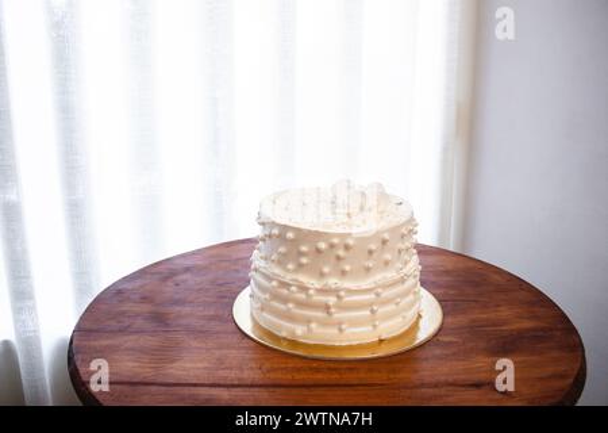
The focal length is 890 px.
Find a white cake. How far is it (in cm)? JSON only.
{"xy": [335, 265], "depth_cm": 102.9}
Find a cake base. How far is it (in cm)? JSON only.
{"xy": [343, 351], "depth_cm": 102.8}
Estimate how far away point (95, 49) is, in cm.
147.2
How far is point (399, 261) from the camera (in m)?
1.063
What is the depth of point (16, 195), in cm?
146.7
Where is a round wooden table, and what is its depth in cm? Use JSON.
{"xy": [226, 366], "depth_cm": 100.1}
